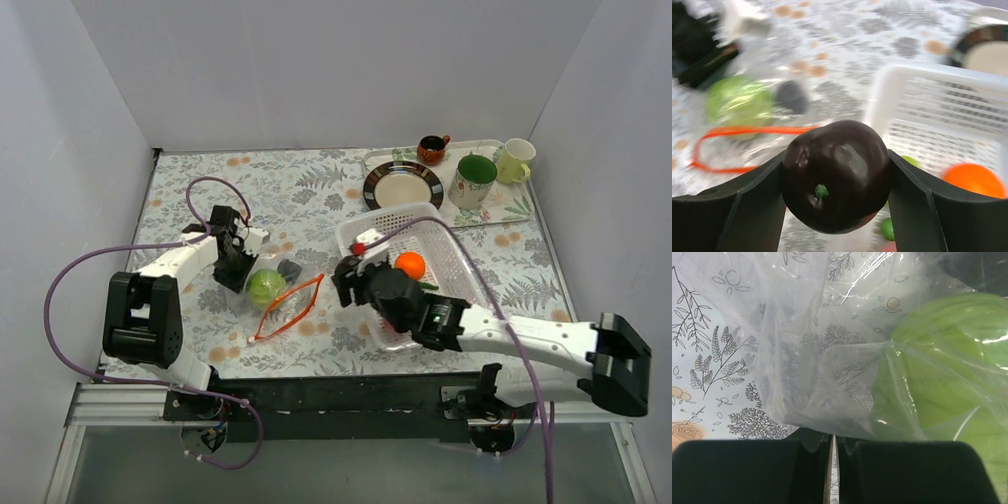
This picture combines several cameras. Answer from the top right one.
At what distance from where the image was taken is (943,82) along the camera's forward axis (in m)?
0.284

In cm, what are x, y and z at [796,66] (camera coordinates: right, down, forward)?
(-8.8, -12.6, 42.0)

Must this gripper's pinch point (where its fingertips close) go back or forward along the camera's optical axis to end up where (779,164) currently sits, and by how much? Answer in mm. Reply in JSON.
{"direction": "back", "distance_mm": 36}

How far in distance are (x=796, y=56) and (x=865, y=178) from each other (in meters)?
0.386

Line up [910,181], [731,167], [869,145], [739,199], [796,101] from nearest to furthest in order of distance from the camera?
1. [739,199]
2. [910,181]
3. [869,145]
4. [731,167]
5. [796,101]

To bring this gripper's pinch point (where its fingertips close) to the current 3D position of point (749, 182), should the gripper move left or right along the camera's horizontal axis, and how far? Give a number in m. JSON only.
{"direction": "left", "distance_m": 0.037}

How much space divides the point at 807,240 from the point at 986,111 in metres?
0.321

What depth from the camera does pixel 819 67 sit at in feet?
1.370

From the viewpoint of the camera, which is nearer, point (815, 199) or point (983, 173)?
point (815, 199)

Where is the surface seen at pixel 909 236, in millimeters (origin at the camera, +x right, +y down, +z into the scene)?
(31, 49, 93)

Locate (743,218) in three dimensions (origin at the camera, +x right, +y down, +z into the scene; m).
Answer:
(-0.034, 0.032, 0.072)

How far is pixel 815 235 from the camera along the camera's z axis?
0.960ft

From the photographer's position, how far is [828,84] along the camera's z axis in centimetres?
39.9

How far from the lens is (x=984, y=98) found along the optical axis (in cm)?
28.5

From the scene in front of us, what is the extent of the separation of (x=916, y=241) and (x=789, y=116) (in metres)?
0.321

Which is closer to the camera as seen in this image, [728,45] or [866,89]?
[728,45]

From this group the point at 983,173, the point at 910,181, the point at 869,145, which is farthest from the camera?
the point at 983,173

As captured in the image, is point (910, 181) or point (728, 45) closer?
point (910, 181)

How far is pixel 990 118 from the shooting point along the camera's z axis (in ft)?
1.018

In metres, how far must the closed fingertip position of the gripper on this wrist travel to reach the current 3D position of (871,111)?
0.119

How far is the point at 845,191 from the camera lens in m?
0.099

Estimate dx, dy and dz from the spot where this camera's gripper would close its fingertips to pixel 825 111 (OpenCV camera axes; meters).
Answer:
(-0.025, -0.050, 0.226)

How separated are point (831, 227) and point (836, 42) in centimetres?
41.5

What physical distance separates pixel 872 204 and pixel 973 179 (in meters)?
0.216

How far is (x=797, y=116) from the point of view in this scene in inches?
14.63

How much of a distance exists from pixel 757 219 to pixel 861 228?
245mm

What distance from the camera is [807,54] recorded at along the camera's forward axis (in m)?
0.432
